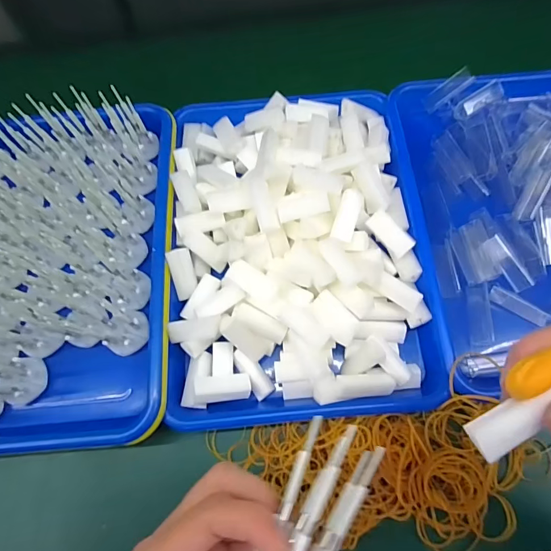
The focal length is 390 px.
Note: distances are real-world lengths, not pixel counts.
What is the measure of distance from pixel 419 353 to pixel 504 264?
0.114 metres

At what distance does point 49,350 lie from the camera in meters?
0.352

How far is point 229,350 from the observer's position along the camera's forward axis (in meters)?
0.339

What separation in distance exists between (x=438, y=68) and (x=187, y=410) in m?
1.638

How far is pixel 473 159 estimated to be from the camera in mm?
386

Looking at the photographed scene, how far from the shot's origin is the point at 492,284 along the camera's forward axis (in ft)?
1.142

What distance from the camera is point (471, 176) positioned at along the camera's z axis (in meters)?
0.382

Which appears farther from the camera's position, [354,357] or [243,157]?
[243,157]

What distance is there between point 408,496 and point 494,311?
0.181 m

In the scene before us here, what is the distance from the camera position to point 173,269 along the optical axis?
0.355 meters

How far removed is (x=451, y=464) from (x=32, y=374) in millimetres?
346

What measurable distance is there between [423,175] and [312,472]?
30.1 centimetres

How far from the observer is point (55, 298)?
363 millimetres

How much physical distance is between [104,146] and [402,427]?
384 mm

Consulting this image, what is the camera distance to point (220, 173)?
0.391 m

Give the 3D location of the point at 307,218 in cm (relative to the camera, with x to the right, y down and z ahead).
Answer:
(2.8, -5.0, 33.7)

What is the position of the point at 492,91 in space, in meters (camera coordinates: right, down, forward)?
(0.228, -0.193, 0.394)

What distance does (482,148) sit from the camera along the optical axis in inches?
15.16

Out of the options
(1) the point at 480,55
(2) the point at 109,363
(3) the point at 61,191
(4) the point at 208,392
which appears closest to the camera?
(4) the point at 208,392

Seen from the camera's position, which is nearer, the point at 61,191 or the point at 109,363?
the point at 109,363

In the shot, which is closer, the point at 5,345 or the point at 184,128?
the point at 5,345

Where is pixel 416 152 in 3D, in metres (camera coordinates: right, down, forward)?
(0.149, -0.130, 0.401)

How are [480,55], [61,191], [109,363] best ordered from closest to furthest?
1. [109,363]
2. [61,191]
3. [480,55]
